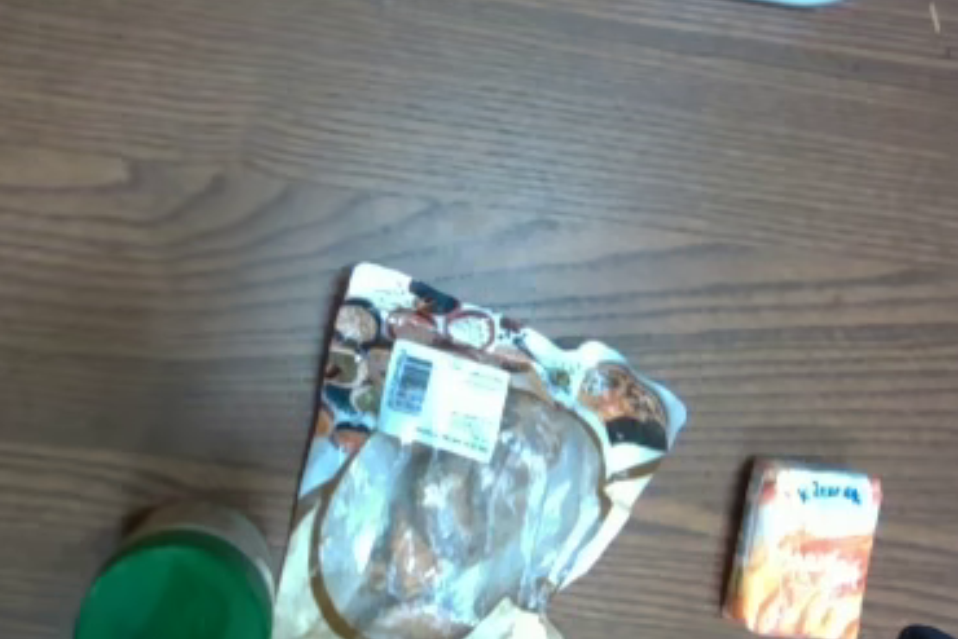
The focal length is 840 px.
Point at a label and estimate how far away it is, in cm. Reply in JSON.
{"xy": [449, 391], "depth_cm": 34.0}
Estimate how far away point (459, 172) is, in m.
0.37
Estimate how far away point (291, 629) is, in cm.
36.4
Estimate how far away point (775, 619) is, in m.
0.37
